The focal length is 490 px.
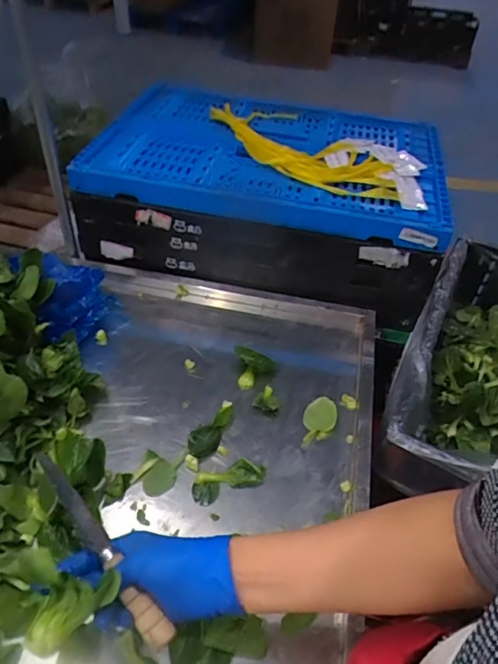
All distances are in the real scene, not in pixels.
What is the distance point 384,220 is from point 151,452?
17.58 inches

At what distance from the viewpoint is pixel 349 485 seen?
1.982ft

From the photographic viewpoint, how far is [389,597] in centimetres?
38.2

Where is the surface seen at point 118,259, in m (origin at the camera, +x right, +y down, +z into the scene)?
(-0.221, -0.122, 0.825)

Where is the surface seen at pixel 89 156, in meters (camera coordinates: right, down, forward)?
(-0.247, -0.273, 0.760)

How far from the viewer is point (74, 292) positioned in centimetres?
68.9

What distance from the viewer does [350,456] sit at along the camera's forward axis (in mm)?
631

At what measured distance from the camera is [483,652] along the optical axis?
0.205 meters

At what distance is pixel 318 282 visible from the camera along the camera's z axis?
774 mm

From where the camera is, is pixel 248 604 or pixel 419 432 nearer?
pixel 248 604

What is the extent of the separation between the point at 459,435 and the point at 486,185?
1.682 meters

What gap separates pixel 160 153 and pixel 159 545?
24.08 inches

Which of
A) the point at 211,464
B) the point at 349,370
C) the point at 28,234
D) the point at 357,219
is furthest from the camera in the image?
the point at 28,234

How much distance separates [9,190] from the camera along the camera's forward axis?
2.005 meters

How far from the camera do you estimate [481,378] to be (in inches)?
30.81

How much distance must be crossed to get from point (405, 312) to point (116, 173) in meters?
0.498

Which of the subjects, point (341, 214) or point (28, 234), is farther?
point (28, 234)

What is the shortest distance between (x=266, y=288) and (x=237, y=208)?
145 millimetres

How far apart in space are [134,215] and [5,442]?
14.90 inches

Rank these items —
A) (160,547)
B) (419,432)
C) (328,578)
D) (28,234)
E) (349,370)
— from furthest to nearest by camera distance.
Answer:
(28,234), (349,370), (419,432), (160,547), (328,578)

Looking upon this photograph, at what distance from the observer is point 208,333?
0.918 metres

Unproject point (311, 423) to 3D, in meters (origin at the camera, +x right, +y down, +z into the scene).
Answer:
(0.084, 0.124, 0.663)

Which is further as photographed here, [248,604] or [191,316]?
[191,316]
